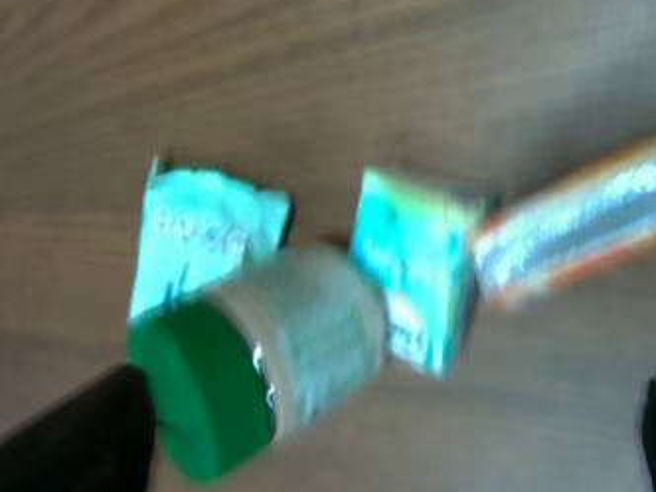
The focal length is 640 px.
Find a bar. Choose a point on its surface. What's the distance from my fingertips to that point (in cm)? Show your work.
Where the fingertips would meet: at (403, 401), depth ≈ 9.5 cm
Bar: at (587, 220), depth ≈ 21.2 cm
Forward = object depth − fingertip depth = 21.2 − 9.5 = 11.7 cm
Right of the fingertips ≈ 6.0 cm
Down from the fingertips ≈ -1.7 cm
Total distance = √(forward² + right² + down²) = √(11.7² + 6.0² + (-1.7)²) = 13.3 cm
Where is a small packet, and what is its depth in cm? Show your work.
Pixel: (421, 267)
Edges: (394, 354), (427, 180)
Size in pixels = √((427 − 394)² + (354 − 180)²) = 177 px
True size ≈ 7.5 cm
Depth = focal length × true size / size in pixels = 640 × 7.5 / 177 = 27.1 cm
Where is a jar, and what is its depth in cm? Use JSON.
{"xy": [263, 356], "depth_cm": 22.4}
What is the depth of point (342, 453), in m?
0.31
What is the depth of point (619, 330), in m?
0.26
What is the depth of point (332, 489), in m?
0.31
